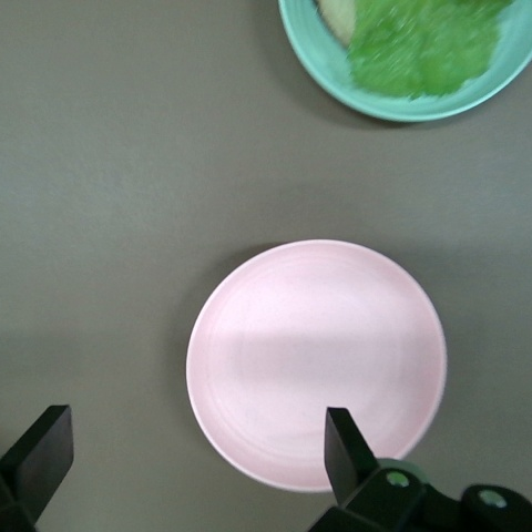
Suppose the picture is shown in a mirror. Does the pale blue plate located at (528, 19) then appear on the right? -> no
Which border of the frame, right or left, lies furthest from the pale blue plate located at (528, 19)? -> left
